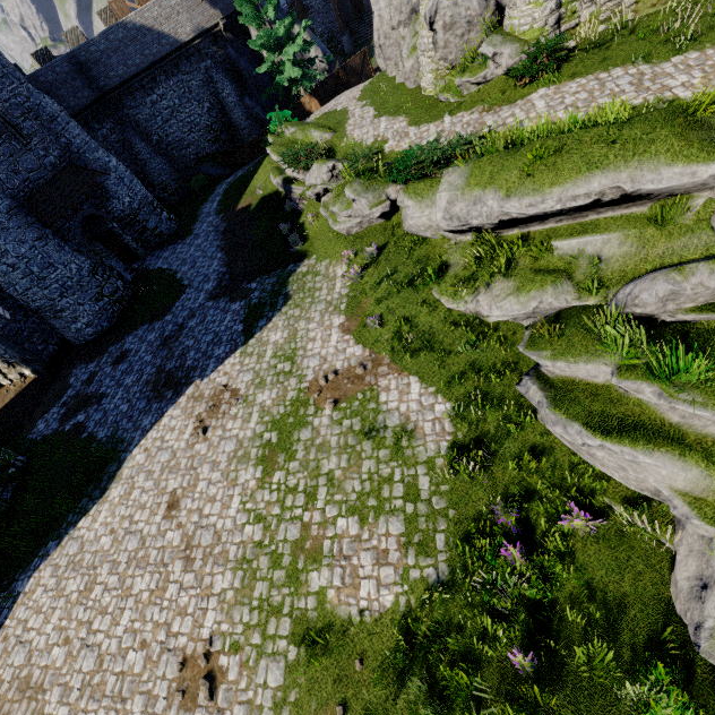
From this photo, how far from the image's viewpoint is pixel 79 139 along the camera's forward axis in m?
22.4

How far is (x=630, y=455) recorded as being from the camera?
607 centimetres

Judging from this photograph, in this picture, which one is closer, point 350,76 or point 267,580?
point 267,580

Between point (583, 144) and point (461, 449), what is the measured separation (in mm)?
7658

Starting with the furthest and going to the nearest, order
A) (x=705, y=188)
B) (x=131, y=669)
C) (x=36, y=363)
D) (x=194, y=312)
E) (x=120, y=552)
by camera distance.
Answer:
(x=36, y=363) → (x=194, y=312) → (x=120, y=552) → (x=131, y=669) → (x=705, y=188)

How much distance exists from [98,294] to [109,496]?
13.2 meters

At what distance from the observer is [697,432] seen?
5823 mm

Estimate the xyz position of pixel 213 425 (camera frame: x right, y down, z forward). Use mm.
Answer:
(-5082, 2418, 12758)

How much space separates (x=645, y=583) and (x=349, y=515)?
19.3ft

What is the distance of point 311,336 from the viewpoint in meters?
13.6

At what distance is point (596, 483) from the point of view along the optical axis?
7.50 metres

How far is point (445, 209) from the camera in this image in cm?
1104

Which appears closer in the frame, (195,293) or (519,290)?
(519,290)

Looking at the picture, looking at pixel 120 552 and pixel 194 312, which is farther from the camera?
pixel 194 312

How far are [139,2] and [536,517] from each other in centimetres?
4074

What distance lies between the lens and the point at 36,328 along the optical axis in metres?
21.4

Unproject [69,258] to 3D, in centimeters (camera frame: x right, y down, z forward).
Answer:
(-1573, -540, 1972)

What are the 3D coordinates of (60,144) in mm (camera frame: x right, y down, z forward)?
(-17847, -12814, 21680)

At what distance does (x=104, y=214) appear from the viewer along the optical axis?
2344 centimetres

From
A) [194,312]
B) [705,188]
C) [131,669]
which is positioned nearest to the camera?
[705,188]

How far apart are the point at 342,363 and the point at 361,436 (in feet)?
9.62

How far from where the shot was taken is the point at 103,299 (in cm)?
2104

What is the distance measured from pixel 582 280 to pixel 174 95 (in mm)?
33290
